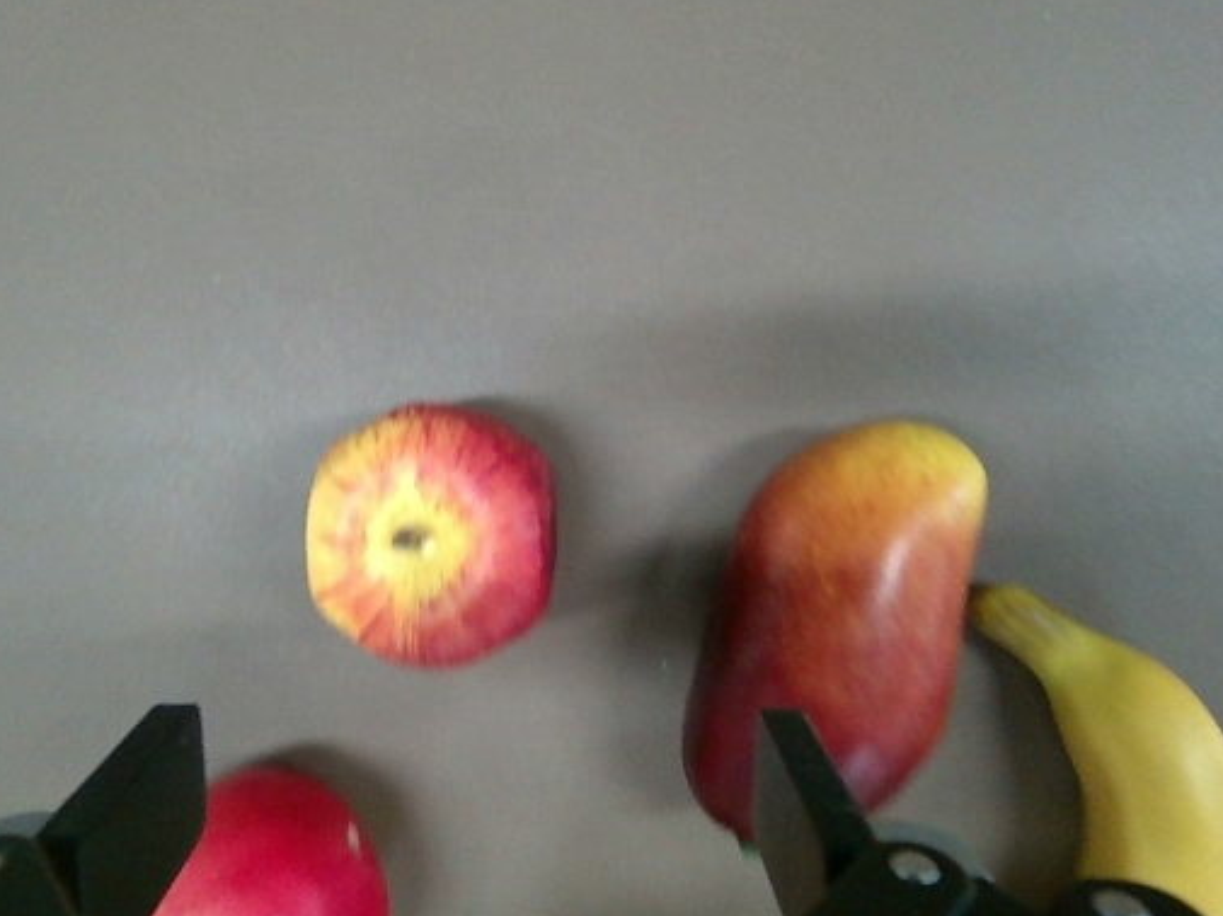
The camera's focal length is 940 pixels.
Which direction, left or right, would the plain pink-red round fruit @ [279, 892] need to go to end up on the other side of the yellow banana as seen by the camera?

right

If the frame stays fixed, which way must the picture move to put the yellow banana in the centre, right or left?

left

